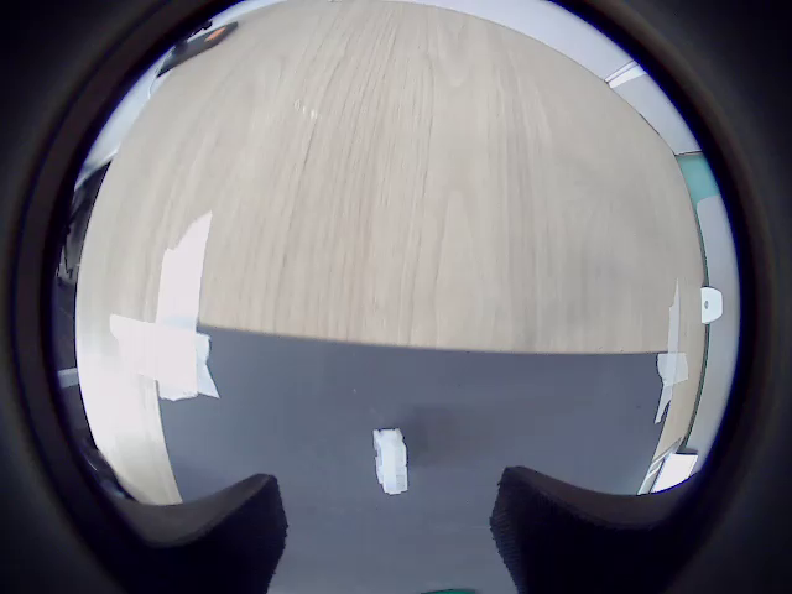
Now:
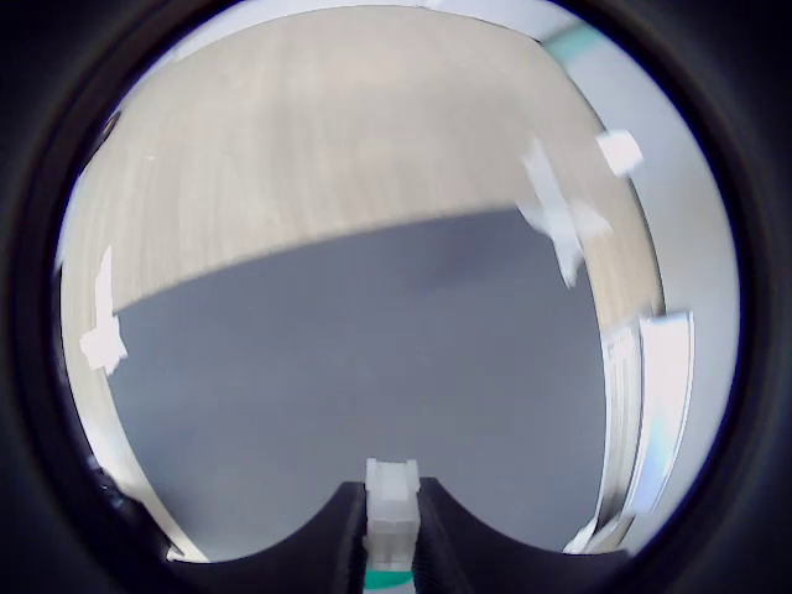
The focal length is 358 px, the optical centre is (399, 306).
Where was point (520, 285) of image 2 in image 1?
[636, 420]
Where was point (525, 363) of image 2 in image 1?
[611, 479]
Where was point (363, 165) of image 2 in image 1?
[588, 276]
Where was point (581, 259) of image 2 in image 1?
[668, 401]
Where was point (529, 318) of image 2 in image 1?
[628, 446]
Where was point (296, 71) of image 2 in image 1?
[529, 107]
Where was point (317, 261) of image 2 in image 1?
[531, 372]
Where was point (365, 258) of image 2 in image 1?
[567, 379]
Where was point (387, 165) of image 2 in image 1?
[604, 284]
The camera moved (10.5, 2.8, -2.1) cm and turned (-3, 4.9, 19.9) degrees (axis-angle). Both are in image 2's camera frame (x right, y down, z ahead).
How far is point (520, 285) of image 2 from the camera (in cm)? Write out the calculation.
Same point in image 1: (636, 420)
Lens distortion: too large to triangulate
Estimated depth ≈ 22.4 cm
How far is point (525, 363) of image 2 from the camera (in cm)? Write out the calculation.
Same point in image 1: (611, 479)
Lens distortion: too large to triangulate
Estimated depth ≈ 22.0 cm
